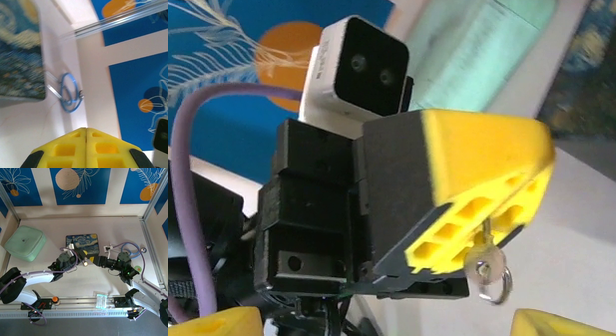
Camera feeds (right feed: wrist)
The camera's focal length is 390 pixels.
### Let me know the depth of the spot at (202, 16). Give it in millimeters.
Approx. 660 mm

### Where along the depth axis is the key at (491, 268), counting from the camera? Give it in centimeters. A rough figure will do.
Approx. 13 cm

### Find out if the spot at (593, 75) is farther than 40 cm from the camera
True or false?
False

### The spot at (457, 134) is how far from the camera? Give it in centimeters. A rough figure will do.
Approx. 12 cm

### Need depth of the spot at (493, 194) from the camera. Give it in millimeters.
Approx. 122 mm

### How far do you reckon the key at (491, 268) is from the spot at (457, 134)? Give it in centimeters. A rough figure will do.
Approx. 5 cm

